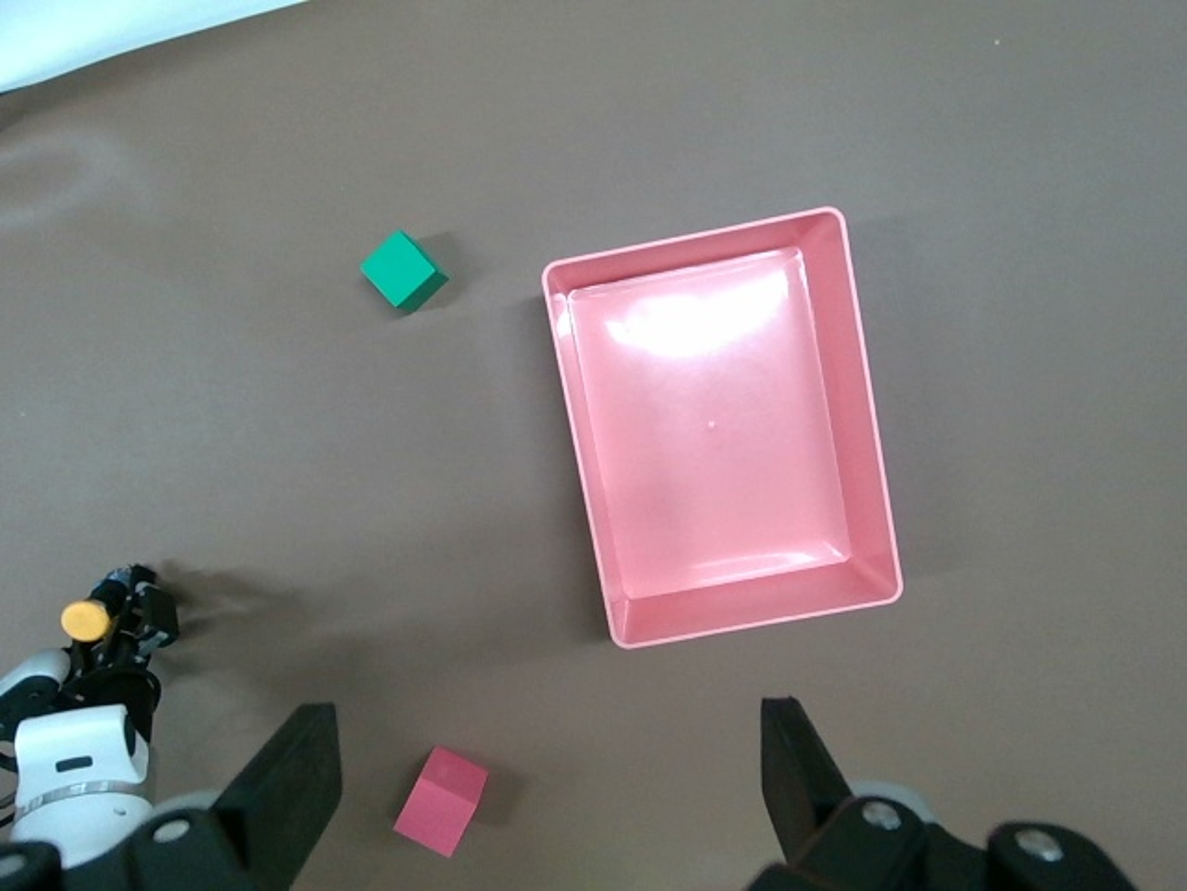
Toward which side of the frame must the green cube at pixel (401, 270) be moved to get to the shiny pink plastic tray at pixel (711, 348)? Say left or right. Answer: right
If the gripper fingers can only open to 3 in, is the green cube at pixel (401, 270) narrow enough to fit between them? Answer: yes
